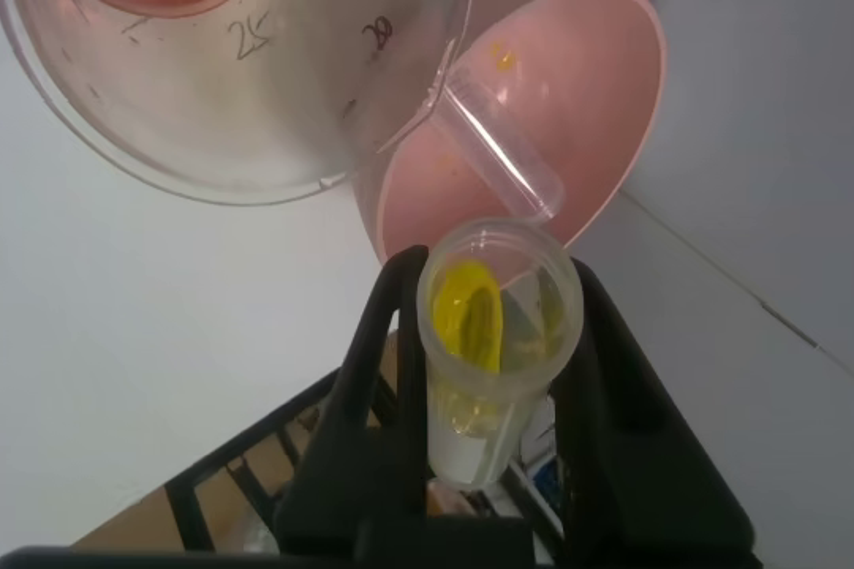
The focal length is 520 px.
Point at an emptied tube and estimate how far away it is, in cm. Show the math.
Location: (497, 146)
Edge pixels: (471, 168), (517, 130)
Span in the image = √((517 - 471)² + (168 - 130)²) = 60 px
Physical span ≈ 3.1 cm
Depth = focal length · physical span / span in the image = 520 · 3.1 / 60 = 26.9 cm
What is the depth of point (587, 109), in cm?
25.8
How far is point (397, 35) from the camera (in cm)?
22.1
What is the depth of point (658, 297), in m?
0.438
